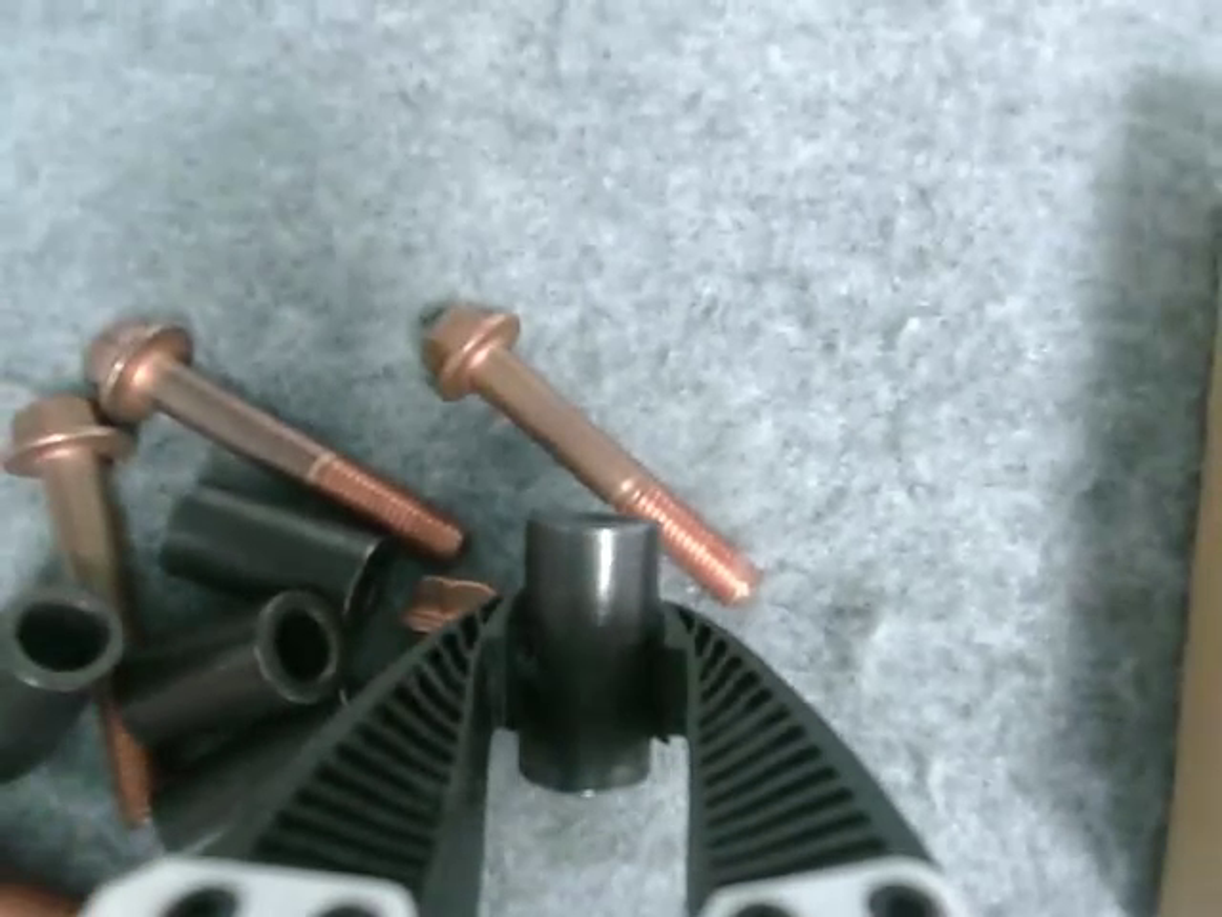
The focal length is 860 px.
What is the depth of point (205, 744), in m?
0.139
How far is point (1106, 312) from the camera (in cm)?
17.1
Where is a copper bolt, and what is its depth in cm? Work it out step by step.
Position in the image: (468, 339)
Edges: (439, 316), (725, 603)
Apparent size = √((725 - 439)² + (603 - 316)²) = 405 px
True size ≈ 7.2 cm
Distance = focal length · true size / apparent size = 860 · 7.2 / 405 = 15.3 cm
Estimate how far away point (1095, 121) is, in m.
0.184
